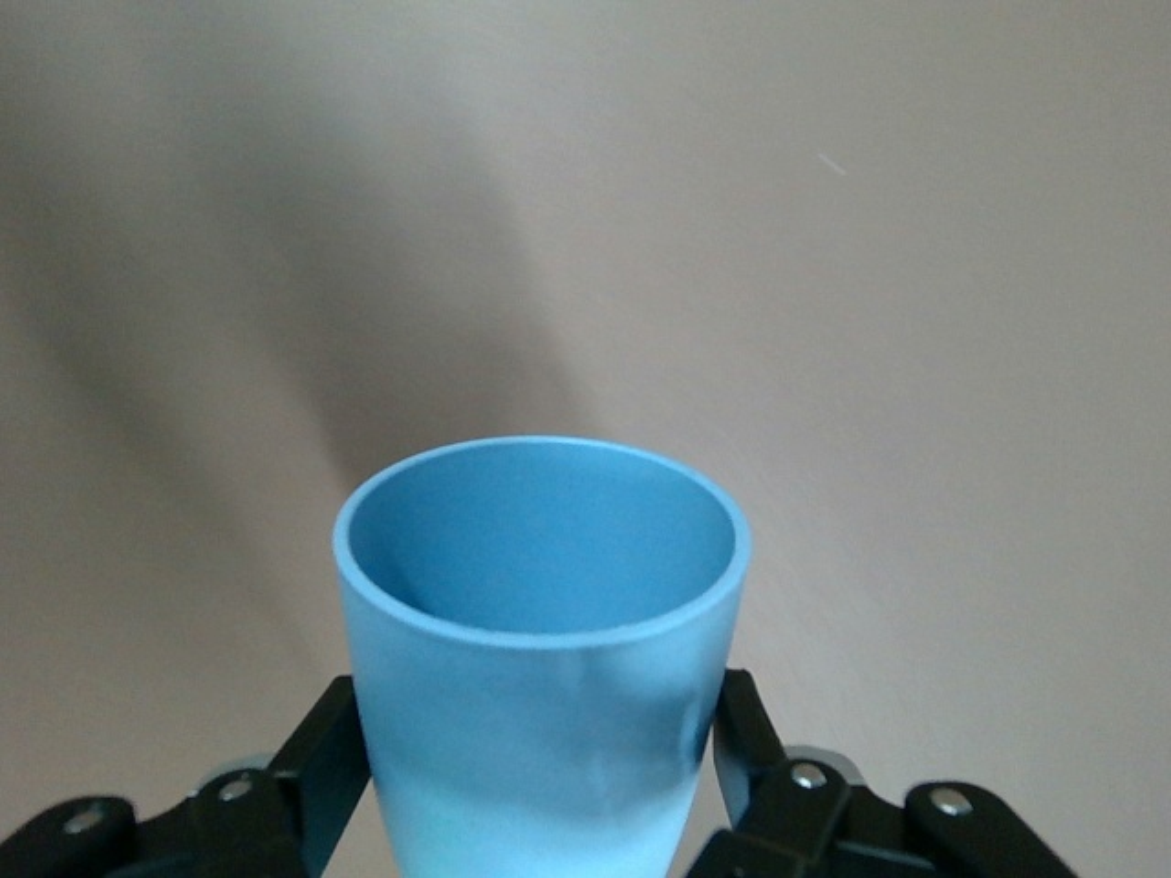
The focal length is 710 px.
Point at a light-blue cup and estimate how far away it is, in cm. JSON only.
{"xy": [542, 586], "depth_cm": 18.6}
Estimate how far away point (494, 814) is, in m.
0.13
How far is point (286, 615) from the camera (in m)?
0.29
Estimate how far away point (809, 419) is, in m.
0.29
